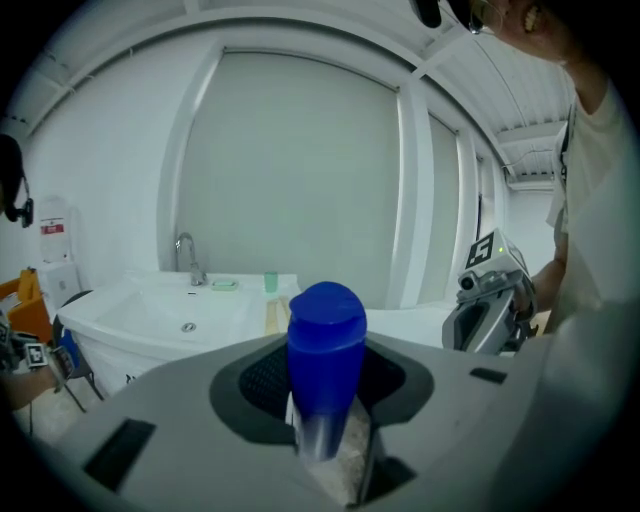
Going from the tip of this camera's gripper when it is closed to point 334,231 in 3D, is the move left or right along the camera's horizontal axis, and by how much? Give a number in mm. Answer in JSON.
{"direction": "right", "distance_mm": 90}

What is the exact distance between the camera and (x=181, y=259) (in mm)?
755

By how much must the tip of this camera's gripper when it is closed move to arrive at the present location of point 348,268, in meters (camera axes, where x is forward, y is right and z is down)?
(0.975, 0.200, 0.034)

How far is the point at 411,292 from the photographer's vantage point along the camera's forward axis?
1.108 metres

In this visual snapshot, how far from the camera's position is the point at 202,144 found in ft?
2.176

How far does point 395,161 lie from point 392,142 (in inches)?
6.77

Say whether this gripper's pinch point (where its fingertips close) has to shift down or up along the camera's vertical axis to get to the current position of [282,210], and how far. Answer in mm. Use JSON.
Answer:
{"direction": "up", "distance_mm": 335}

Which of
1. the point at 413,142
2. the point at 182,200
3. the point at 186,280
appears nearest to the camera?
the point at 186,280

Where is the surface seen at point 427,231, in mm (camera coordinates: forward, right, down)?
(1043, 852, -199)

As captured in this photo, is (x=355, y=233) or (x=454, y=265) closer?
(x=355, y=233)

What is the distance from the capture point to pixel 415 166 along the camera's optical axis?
94.5 centimetres

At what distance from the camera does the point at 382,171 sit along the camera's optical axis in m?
1.025

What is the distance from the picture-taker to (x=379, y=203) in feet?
3.493

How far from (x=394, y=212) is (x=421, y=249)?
363 mm

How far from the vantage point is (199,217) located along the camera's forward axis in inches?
29.56

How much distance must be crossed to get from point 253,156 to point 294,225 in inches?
19.73

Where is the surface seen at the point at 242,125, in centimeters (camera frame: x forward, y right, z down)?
(70.8, -48.4, -82.3)

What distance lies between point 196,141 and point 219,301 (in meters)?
0.977

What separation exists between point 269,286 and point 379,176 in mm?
1074

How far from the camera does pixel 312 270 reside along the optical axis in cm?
101.0

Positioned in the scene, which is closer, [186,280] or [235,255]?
[186,280]

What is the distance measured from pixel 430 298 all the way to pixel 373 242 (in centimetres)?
106.4

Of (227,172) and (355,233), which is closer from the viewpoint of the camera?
(227,172)

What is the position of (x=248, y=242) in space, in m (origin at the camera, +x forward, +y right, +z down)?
(0.863, -0.432, -0.085)

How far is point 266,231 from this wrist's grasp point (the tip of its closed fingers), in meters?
0.865

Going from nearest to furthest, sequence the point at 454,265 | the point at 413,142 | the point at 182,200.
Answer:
the point at 182,200
the point at 413,142
the point at 454,265

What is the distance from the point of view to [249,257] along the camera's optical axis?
2.887ft
